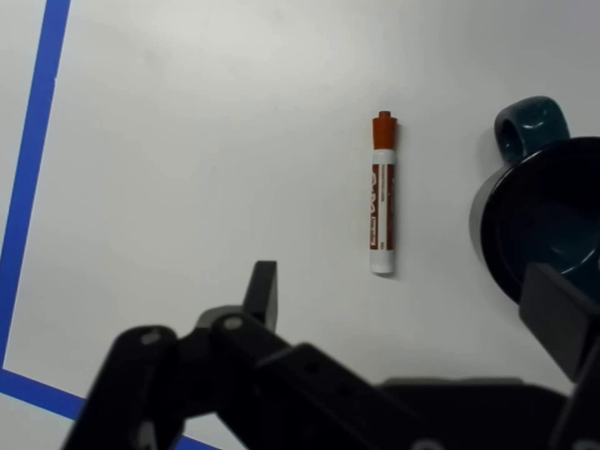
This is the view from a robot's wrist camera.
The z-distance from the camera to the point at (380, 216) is 34.4 centimeters.
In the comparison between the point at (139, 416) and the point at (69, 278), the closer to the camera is the point at (139, 416).
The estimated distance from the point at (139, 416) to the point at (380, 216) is 27.7 centimeters.
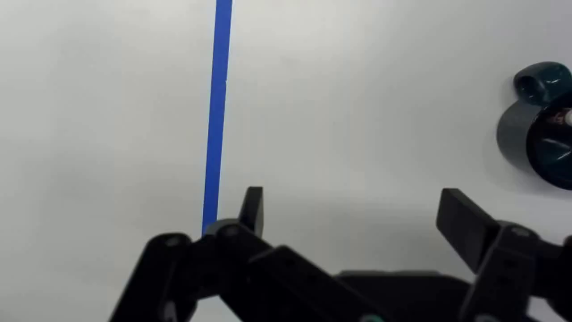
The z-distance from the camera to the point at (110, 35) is 49.9 centimeters.
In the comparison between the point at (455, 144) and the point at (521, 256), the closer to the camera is the point at (521, 256).
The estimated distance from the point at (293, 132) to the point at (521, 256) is 38.5 centimeters.
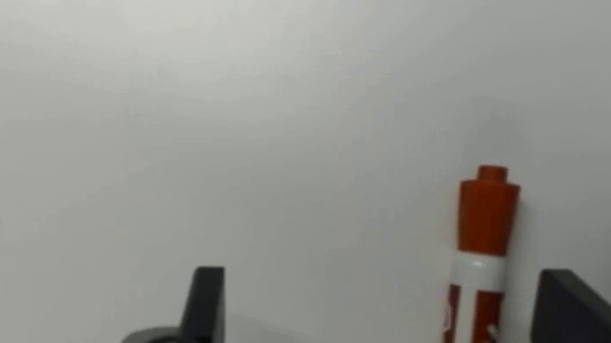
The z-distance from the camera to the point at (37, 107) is 21.9 centimeters.
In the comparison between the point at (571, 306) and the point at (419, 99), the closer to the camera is the point at (571, 306).
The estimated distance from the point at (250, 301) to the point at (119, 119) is 7.8 centimeters.
